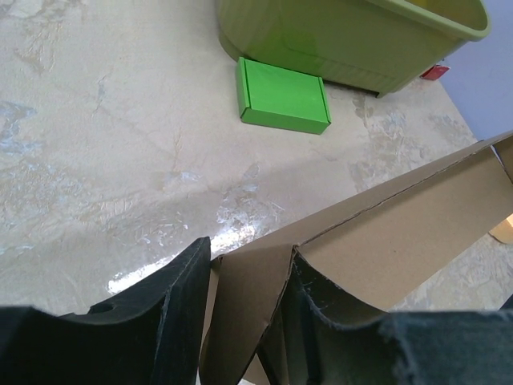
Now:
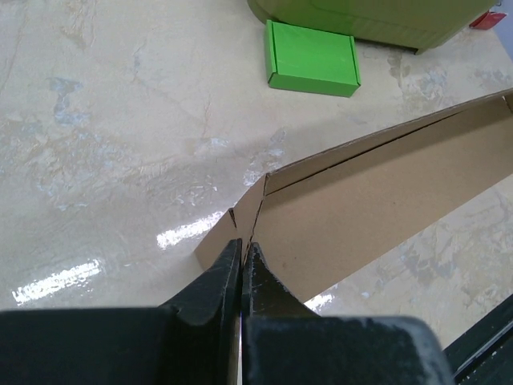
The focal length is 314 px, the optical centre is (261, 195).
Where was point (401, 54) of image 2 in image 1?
[365, 97]
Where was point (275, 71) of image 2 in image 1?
[248, 106]
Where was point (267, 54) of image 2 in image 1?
[239, 90]
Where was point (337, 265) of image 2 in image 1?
hidden
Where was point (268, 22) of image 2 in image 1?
[240, 59]
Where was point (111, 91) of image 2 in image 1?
[71, 119]
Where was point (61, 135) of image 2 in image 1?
[5, 166]
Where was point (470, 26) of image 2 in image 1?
[420, 76]
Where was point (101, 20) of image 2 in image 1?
[63, 45]
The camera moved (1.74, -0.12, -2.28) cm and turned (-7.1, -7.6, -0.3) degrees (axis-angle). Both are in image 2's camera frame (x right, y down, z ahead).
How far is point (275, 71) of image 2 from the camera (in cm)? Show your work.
Match in image 1: (248, 106)
Lens distortion: small
Corrected for the turn = (248, 106) rotated by (7.1, 7.6, 0.3) degrees = (291, 62)
Shift in x = 291 − 275 = 16 px
Pixels from centre = 291 − 261 = 30 px
Depth = (focal length × move right − pixels from centre × move ahead) ÷ shift = (314 × 1.74 − 30 × (-2.28)) ÷ 16 = (546.36 − (-68.4)) ÷ 16 = 614.76 ÷ 16 = 38.4 cm
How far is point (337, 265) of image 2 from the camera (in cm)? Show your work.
Match in image 1: hidden, so can't triangulate
Depth by eye ≈ 18.8 cm
